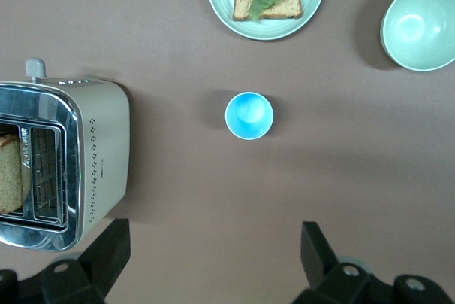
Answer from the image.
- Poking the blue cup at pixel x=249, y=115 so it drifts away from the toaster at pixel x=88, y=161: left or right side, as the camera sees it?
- Left.
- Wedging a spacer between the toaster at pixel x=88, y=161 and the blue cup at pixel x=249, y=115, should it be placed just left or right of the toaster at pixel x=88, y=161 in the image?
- Right.
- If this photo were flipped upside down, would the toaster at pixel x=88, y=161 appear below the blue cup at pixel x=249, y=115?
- No.
